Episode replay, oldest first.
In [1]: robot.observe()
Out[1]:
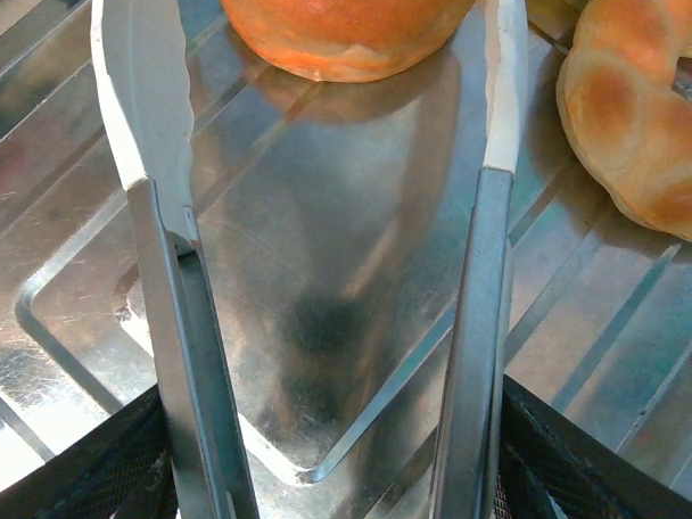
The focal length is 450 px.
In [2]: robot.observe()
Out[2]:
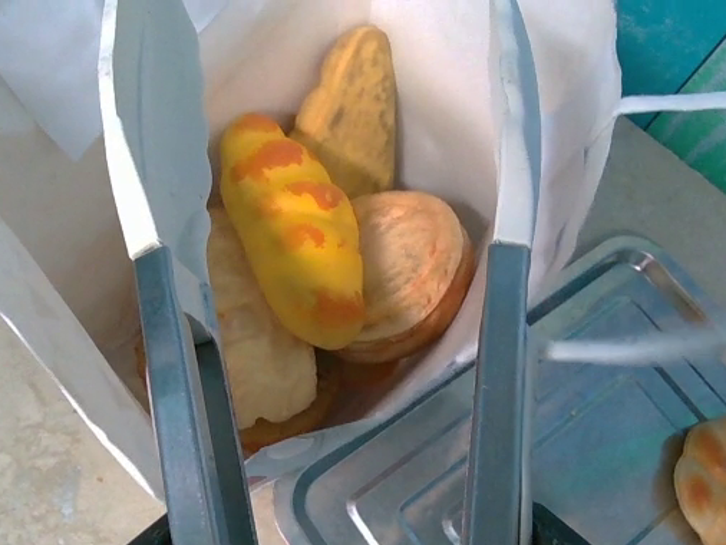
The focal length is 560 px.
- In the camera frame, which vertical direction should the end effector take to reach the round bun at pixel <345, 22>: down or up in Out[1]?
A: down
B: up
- B
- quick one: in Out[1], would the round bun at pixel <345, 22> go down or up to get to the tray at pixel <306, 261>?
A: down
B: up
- A
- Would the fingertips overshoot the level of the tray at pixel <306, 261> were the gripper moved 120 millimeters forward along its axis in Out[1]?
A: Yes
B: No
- A
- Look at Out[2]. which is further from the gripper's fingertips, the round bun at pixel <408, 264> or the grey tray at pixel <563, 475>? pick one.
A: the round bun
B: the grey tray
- B
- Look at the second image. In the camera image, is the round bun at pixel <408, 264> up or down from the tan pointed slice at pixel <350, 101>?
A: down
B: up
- A
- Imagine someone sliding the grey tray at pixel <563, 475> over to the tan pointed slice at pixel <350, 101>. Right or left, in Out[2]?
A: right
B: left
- B
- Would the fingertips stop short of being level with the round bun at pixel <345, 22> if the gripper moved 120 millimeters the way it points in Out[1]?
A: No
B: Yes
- A
